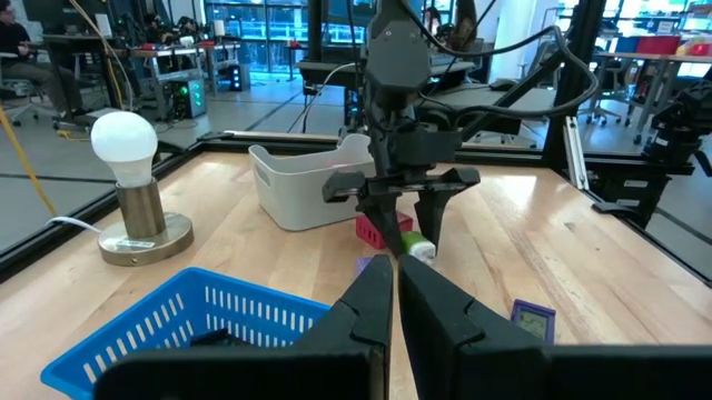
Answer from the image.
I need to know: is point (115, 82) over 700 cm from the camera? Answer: no
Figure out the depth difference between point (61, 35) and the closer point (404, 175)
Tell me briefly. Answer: About 299 cm.
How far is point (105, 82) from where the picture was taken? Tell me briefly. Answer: Roughly 374 cm from the viewpoint.
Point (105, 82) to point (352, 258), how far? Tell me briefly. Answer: I'd say 444 cm.
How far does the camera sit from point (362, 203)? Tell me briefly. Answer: Approximately 40 cm.
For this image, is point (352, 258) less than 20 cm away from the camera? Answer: no
